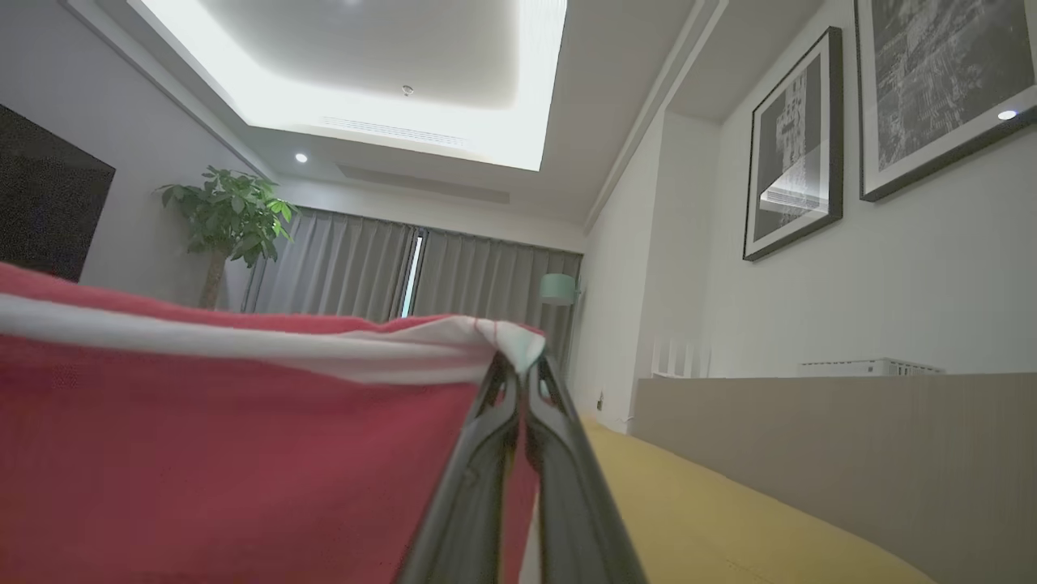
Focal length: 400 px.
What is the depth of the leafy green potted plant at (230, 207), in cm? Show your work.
True size ≈ 76.9 cm
Edge pixels: (213, 166), (254, 265)
Size in the image = √((254 − 213)² + (265 − 166)²) = 107 px
Depth = focal length × true size ÷ size in the image = 400 × 76.9 ÷ 107 = 287.5 cm
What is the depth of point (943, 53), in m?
0.76
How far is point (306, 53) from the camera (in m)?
2.33
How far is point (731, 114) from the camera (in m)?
1.80
